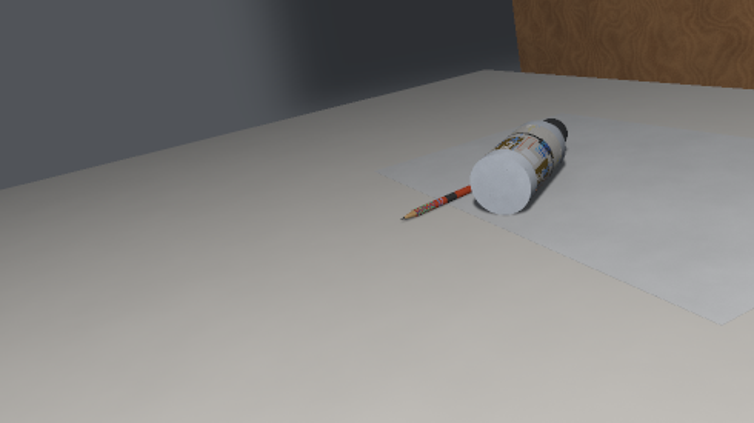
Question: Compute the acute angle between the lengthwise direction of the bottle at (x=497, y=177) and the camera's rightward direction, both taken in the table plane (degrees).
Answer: 58

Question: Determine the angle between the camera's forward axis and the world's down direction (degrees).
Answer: 71

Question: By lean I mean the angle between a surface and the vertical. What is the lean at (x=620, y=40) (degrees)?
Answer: 0

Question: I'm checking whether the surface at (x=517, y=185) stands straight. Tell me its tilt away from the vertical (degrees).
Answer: 0

